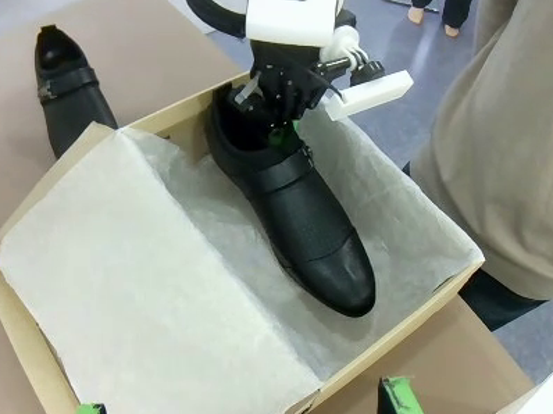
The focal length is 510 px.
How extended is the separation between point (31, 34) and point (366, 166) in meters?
0.665

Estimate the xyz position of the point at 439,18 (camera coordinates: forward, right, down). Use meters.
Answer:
(2.103, 0.740, -0.848)

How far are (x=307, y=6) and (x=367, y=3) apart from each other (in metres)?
2.029

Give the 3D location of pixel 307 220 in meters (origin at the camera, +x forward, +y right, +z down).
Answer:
(0.463, 0.029, 0.012)

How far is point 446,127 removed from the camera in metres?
0.563

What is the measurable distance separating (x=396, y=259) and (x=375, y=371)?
117 mm

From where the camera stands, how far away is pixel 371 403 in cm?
44.9

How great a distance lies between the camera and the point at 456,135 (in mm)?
540

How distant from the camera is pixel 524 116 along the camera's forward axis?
441mm

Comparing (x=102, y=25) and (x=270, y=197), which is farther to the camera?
(x=102, y=25)

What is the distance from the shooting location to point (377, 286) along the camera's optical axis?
0.506 metres

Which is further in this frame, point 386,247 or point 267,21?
point 386,247

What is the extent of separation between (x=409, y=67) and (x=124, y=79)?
58.10 inches

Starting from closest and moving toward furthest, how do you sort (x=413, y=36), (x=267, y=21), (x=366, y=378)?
(x=267, y=21) → (x=366, y=378) → (x=413, y=36)

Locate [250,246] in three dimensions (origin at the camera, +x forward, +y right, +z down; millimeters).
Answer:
(530, -27, 41)

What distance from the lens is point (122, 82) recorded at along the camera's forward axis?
707mm

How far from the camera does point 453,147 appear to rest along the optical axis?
21.64 inches

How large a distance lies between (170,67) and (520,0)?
1.605ft

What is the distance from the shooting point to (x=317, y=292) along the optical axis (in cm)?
46.9

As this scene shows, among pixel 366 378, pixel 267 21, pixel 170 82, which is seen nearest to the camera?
pixel 267 21

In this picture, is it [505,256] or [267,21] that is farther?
[505,256]

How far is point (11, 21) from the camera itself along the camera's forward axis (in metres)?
2.036

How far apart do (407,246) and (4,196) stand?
50.6cm
